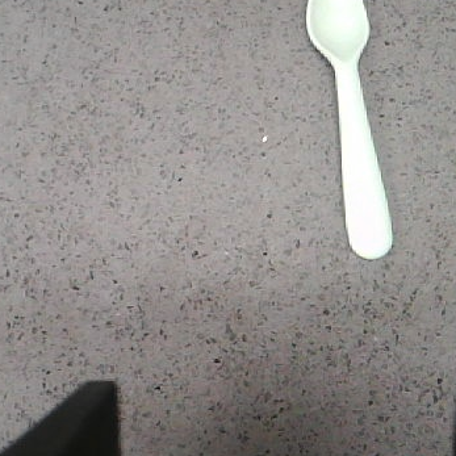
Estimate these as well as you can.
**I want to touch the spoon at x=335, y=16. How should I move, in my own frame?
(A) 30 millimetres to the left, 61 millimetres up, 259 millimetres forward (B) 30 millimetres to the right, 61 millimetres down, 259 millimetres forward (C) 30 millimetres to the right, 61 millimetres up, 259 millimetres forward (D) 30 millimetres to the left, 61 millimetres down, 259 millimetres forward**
C

